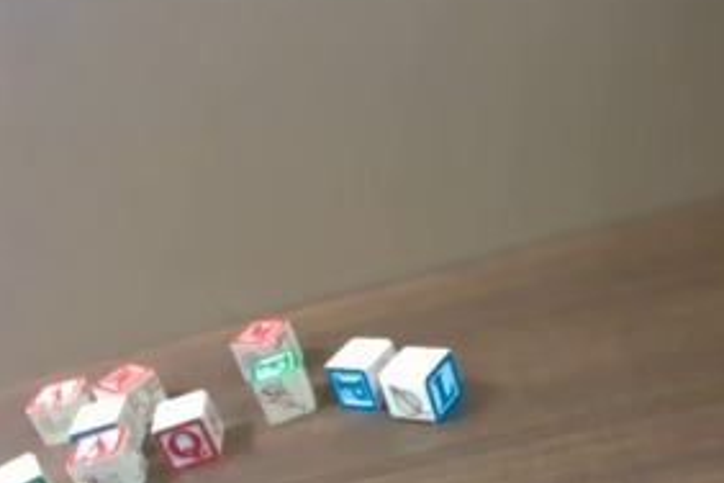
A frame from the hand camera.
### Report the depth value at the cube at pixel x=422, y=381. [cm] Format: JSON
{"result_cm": 44.5}

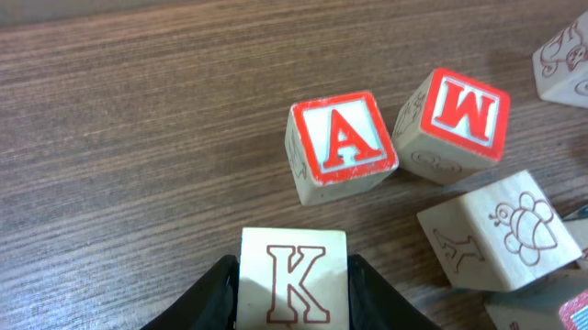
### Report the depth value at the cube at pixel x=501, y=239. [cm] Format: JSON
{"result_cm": 9.1}

